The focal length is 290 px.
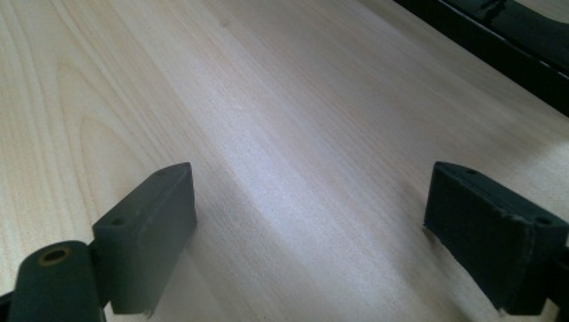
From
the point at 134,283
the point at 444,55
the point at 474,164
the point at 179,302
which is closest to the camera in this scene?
the point at 134,283

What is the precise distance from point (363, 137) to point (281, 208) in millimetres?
45

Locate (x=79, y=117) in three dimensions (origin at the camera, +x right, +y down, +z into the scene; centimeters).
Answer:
(-8.9, -1.9, 12.6)

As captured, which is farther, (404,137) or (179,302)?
(404,137)

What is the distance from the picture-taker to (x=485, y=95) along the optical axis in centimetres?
12.7

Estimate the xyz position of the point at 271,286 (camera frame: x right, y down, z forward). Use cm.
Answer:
(-0.4, 4.0, 9.3)

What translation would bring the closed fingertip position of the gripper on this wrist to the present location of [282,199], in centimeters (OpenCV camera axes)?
(-0.9, 0.8, -0.6)

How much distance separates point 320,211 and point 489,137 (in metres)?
0.076

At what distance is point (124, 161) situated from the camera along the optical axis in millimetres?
115

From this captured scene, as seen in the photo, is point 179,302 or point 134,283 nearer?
point 134,283

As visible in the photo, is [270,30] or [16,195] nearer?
[16,195]

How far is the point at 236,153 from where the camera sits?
11.6 cm

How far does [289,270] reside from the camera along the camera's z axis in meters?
0.095

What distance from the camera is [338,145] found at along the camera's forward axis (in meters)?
0.117

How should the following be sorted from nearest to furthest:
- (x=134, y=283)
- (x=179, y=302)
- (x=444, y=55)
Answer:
1. (x=134, y=283)
2. (x=179, y=302)
3. (x=444, y=55)

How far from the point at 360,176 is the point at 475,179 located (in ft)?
0.136

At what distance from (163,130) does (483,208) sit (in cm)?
11.4

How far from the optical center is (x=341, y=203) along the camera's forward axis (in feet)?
0.346

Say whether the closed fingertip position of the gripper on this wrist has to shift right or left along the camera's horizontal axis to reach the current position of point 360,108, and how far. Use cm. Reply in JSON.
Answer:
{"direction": "right", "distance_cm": 2.4}

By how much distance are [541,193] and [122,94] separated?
6.87 inches

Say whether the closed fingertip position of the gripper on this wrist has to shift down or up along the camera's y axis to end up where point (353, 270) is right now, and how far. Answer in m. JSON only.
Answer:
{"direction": "down", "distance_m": 0.029}

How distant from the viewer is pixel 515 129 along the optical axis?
0.389ft

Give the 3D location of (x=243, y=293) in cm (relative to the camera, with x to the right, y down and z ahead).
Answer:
(-1.3, 4.2, 9.2)

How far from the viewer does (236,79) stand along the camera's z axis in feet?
0.443

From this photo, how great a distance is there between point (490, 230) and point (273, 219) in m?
0.063

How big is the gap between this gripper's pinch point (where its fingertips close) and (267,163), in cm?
1.6

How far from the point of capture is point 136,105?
5.08 inches
